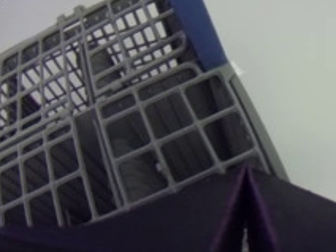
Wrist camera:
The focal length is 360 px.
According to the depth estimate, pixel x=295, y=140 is 9.6 in from the camera.
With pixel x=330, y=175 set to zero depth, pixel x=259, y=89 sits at 2.1 in.
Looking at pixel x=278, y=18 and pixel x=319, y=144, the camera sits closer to pixel x=319, y=144.
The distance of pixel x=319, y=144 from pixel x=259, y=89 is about 2.7 in.
